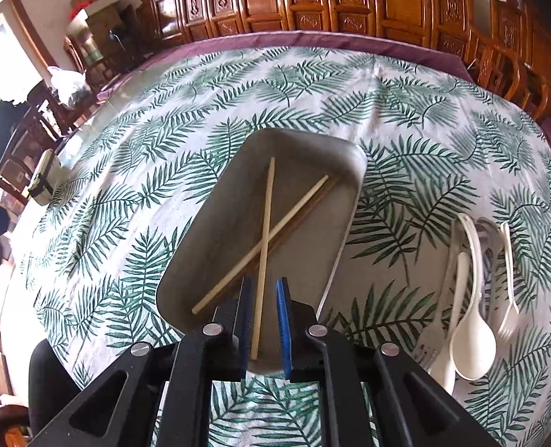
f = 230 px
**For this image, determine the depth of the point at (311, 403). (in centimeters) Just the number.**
15

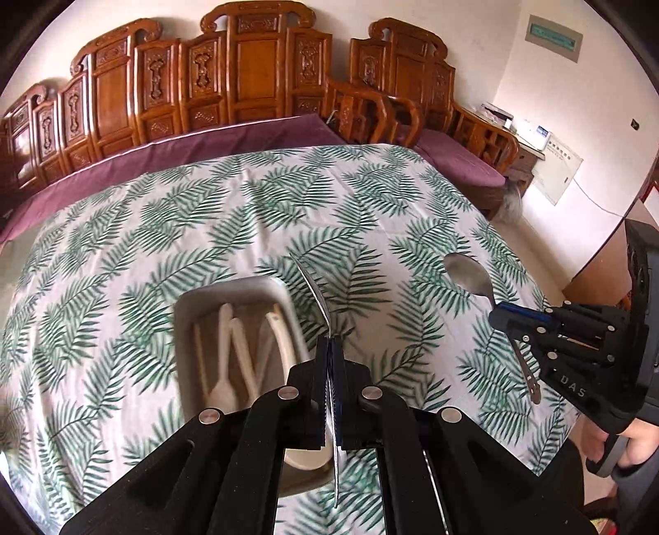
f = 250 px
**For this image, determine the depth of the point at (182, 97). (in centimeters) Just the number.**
75

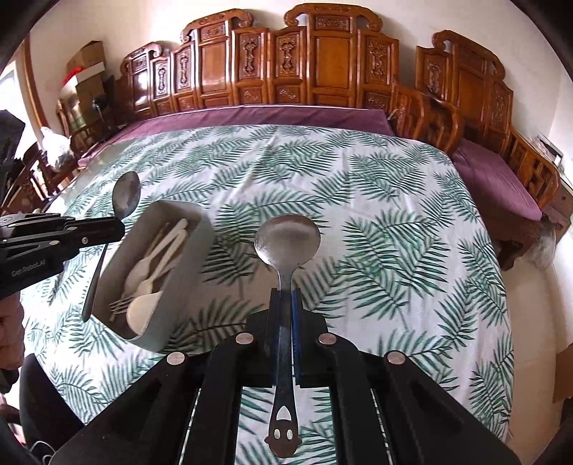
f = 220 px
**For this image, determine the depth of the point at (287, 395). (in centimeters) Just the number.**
8

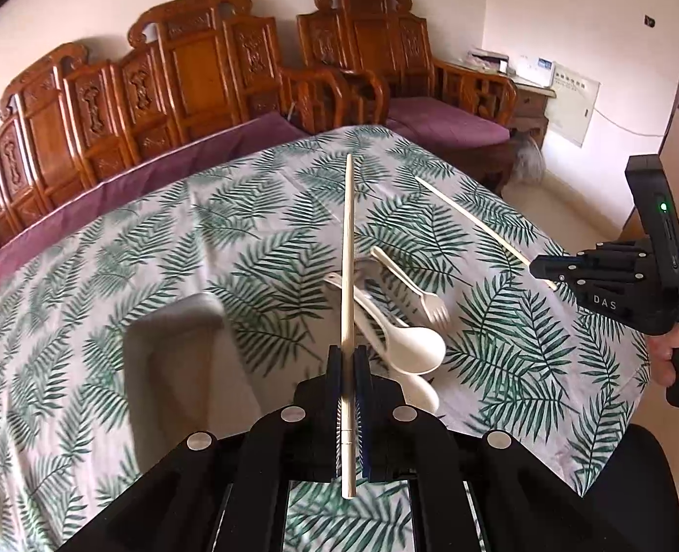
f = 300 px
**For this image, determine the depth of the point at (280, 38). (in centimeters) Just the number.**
100

